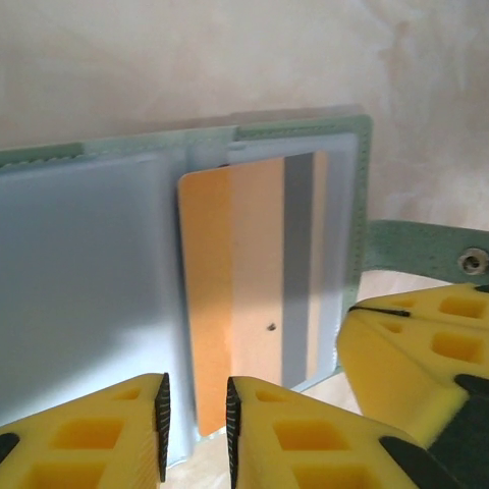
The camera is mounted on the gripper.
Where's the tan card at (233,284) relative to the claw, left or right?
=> right
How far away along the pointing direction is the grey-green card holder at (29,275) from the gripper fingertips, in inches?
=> 0.3
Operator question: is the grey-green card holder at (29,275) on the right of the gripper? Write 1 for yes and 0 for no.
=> 0
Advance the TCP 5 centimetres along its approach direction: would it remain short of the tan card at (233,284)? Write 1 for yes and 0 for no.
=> 0
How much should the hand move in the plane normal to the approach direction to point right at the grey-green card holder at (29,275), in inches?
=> 1.5 to the left, 1.1 up
